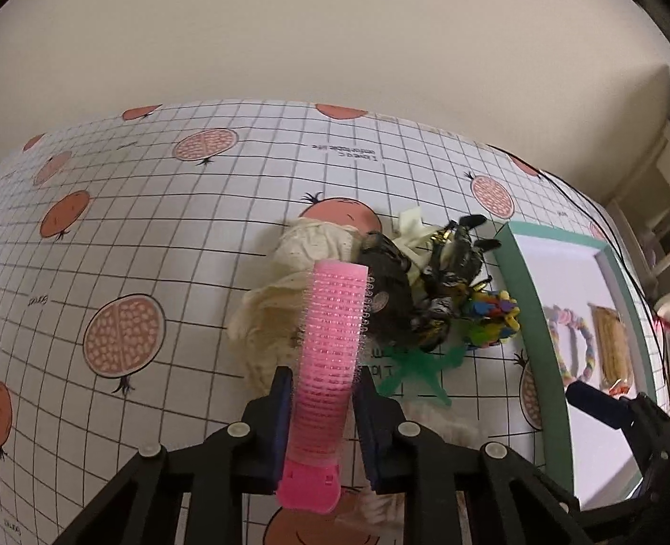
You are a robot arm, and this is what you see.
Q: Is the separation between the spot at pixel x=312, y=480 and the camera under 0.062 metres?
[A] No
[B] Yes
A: [A]
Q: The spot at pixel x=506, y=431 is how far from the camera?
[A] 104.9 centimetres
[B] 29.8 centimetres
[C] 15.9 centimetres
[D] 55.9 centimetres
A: [C]
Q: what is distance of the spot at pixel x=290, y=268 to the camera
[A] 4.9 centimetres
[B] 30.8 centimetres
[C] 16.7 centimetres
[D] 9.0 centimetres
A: [C]
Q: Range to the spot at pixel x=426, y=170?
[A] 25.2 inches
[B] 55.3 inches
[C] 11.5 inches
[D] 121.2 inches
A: [C]
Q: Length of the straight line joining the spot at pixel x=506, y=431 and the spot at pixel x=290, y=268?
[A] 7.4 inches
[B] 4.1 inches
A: [A]
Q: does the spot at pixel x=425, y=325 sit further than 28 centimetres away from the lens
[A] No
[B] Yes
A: [A]
